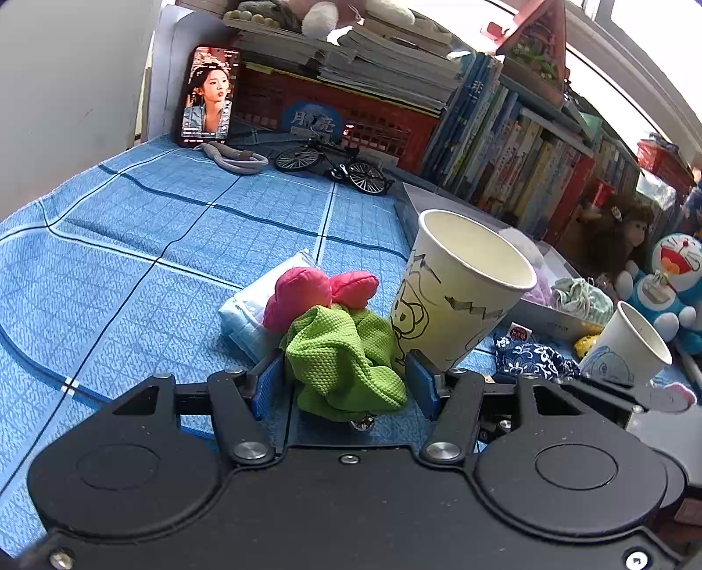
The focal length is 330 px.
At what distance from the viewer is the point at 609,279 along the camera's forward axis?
519 millimetres

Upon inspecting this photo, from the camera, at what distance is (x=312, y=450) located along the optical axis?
6.1 cm

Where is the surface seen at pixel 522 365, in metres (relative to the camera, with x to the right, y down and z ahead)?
(0.128, 0.065, 0.212)

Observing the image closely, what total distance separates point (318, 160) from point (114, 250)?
315 mm

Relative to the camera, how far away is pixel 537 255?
1.354ft

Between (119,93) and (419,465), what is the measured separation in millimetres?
409

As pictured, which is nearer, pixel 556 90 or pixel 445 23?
pixel 556 90

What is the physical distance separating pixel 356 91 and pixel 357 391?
0.47 m

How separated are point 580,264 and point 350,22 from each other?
25.94 inches

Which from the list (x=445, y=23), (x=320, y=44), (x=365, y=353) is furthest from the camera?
(x=445, y=23)

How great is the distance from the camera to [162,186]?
0.929 feet

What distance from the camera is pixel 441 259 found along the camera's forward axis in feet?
0.50

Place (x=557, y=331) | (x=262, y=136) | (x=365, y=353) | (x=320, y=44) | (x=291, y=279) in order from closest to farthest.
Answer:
1. (x=291, y=279)
2. (x=365, y=353)
3. (x=557, y=331)
4. (x=320, y=44)
5. (x=262, y=136)

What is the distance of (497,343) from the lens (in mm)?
242

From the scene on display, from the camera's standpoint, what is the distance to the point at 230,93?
41.5 cm

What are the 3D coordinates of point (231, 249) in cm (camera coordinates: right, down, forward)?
(-9.2, -2.1, 24.5)

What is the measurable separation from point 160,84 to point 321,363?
42.8 cm

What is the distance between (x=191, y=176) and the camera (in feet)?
1.05

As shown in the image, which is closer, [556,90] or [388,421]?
[388,421]

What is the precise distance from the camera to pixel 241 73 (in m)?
0.43

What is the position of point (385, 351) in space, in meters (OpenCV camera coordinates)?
(0.020, 0.042, 0.177)

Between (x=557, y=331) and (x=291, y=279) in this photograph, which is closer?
(x=291, y=279)

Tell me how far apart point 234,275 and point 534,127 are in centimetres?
61.2
